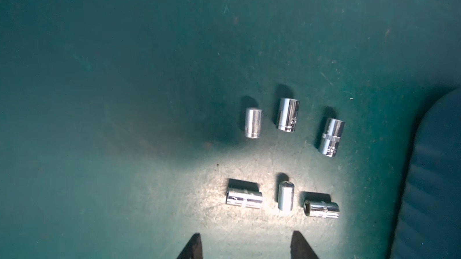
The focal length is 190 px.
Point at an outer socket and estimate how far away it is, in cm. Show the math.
Location: (289, 107)
Endpoints: (285, 131), (290, 98)
Size in pixels = sqrt((290 - 285)^2 + (131 - 98)^2) = 33 px
Real size: about 2.1 cm
Distance = focal length * real size / size in pixels = 190 * 2.1 / 33 = 12.1 cm
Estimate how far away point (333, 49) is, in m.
0.134
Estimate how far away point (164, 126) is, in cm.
12.9
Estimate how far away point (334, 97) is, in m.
0.141
